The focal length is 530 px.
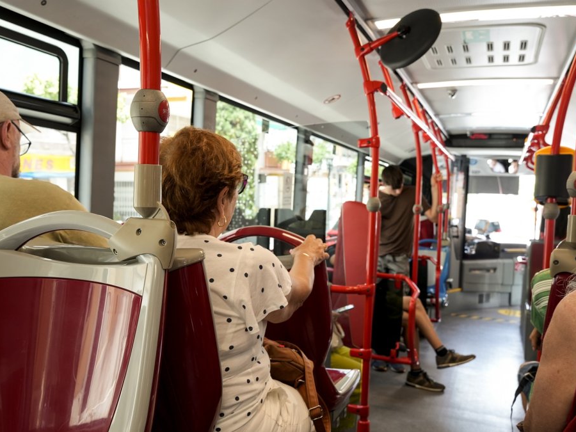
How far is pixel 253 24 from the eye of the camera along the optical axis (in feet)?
9.07

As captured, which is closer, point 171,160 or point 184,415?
point 184,415

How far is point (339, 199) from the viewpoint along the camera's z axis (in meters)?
4.16

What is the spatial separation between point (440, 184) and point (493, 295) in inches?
124

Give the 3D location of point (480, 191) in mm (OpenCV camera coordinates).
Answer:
(3053, -386, 8411)

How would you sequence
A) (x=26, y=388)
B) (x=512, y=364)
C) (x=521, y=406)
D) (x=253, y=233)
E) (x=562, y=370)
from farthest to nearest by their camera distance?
(x=512, y=364) → (x=521, y=406) → (x=253, y=233) → (x=562, y=370) → (x=26, y=388)

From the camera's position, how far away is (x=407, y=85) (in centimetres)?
462

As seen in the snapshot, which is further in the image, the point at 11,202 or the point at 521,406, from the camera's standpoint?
the point at 521,406

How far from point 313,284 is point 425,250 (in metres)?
5.77

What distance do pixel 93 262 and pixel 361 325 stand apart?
317cm

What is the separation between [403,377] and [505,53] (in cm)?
269

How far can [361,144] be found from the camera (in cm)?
290

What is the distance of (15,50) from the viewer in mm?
2198

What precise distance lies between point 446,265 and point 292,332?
6.16 m

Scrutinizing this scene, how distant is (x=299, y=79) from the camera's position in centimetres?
362

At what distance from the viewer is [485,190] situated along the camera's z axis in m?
8.39

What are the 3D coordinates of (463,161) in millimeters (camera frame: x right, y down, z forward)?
(2733, -849, 8271)

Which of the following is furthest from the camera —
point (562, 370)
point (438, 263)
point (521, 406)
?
point (438, 263)

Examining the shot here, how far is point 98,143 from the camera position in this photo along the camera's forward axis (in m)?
2.44

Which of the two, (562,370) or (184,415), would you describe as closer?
(184,415)

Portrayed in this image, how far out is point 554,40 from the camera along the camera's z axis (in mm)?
3437

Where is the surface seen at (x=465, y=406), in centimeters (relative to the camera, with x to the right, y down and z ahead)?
(130, 139, 386)

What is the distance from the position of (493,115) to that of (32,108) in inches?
216
